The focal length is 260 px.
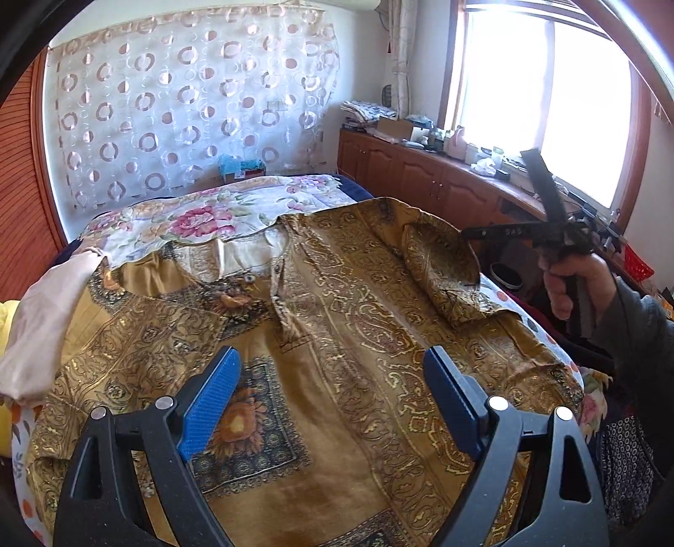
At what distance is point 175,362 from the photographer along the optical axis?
197mm

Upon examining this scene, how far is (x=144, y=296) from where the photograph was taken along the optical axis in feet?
0.824

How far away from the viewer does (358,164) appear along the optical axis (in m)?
1.919

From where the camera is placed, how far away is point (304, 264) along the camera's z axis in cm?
32.6

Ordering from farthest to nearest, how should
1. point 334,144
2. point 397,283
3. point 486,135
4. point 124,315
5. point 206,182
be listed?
point 334,144 > point 206,182 > point 486,135 > point 397,283 > point 124,315

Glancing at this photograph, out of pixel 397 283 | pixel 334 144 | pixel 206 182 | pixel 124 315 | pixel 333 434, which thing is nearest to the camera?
pixel 333 434

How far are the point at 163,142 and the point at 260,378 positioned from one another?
1.932 meters

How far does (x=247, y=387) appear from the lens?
0.188 m

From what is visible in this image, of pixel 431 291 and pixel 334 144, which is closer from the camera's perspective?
pixel 431 291

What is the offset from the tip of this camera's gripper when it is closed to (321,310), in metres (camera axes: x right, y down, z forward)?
(-0.010, -0.007, 0.135)

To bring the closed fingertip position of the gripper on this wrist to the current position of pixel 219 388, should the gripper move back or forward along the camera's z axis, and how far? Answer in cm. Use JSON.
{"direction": "back", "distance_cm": 4.2}

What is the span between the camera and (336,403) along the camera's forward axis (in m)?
0.189

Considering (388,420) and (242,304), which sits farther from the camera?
(242,304)

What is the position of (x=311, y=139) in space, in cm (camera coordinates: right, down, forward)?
(-16.1, -117.6, 189.9)

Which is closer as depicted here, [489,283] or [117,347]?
[117,347]

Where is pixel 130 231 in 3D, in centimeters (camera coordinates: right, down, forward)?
(-83.3, -21.9, 83.4)

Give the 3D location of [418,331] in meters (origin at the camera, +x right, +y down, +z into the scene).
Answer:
(0.090, 0.049, 0.258)

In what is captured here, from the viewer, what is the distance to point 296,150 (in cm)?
190.3

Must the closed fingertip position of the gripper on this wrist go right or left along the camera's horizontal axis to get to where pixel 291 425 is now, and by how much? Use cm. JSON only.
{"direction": "left", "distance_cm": 2.9}

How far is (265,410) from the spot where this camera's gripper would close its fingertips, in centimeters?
9.1

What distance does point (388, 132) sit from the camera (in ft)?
5.307

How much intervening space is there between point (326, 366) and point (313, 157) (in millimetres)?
2120

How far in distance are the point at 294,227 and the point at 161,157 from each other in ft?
5.702

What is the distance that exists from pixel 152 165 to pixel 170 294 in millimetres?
1795

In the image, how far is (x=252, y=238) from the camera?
36.2cm

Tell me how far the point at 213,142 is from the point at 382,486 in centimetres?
205.5

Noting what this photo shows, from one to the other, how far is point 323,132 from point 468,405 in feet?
7.390
